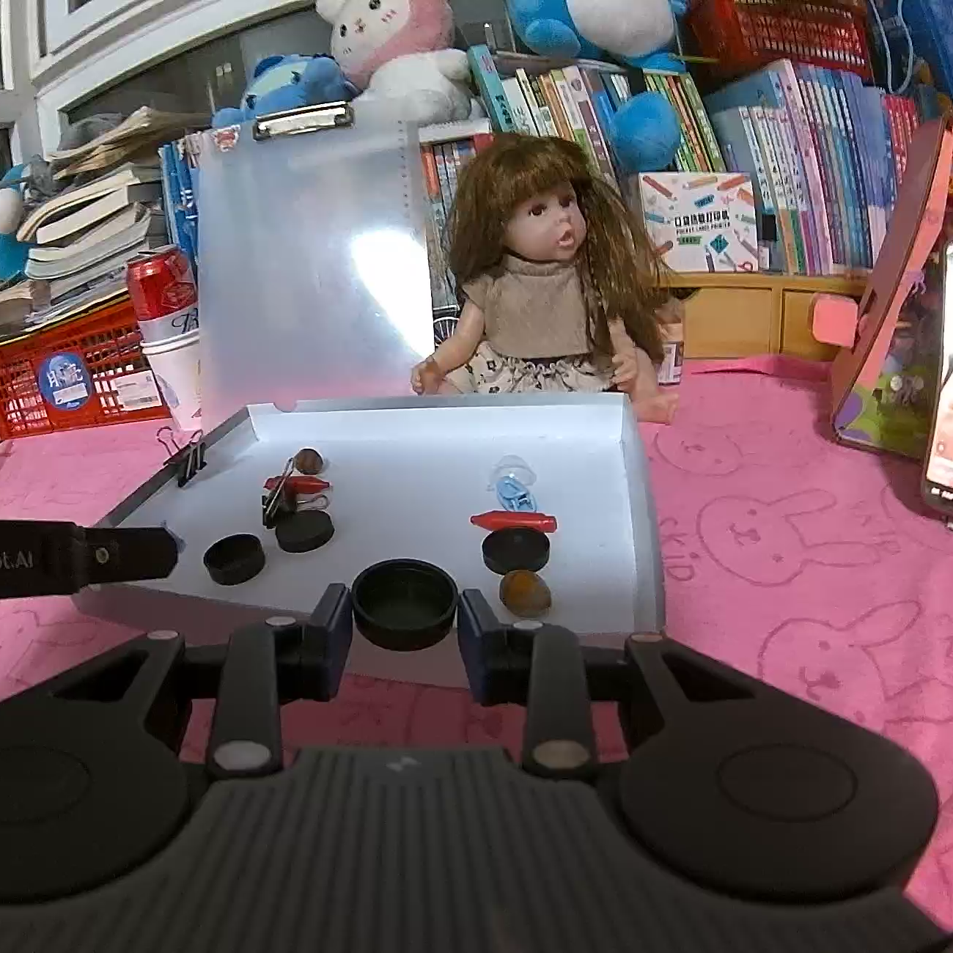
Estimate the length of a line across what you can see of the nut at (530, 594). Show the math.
Physical size ≈ 2.3 cm
Edge pixels: (498, 594), (550, 594)
Size in pixels = 550 - 498 = 52 px
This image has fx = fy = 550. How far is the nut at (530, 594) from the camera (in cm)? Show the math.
Distance from the camera = focal length * physical size / size in pixels = 550 * 2.3 / 52 = 24.3 cm
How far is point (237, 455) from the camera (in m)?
0.419
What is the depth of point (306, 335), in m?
0.478
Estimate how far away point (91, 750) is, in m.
0.051
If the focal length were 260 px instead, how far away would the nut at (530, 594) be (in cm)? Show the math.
Distance from the camera = focal length * physical size / size in pixels = 260 * 2.3 / 52 = 11.5 cm
